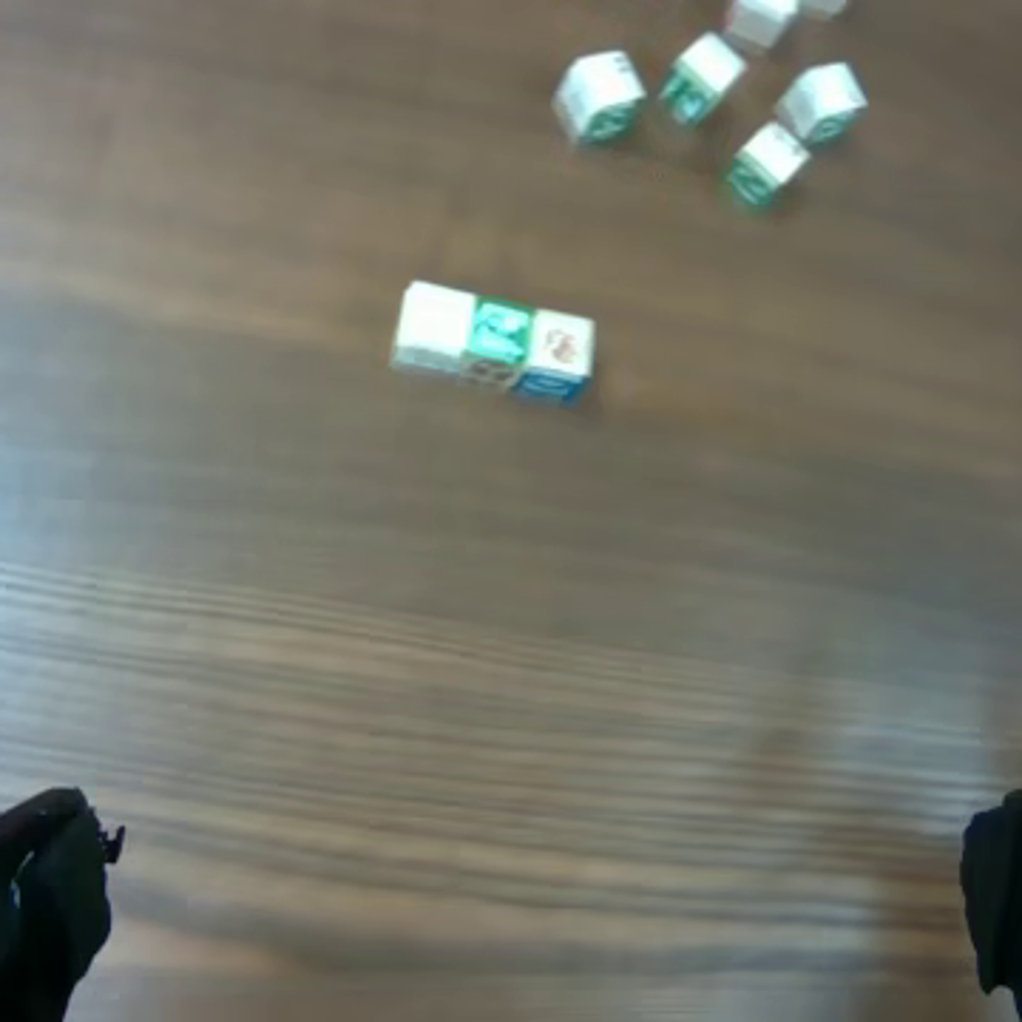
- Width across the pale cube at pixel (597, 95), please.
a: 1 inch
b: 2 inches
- b
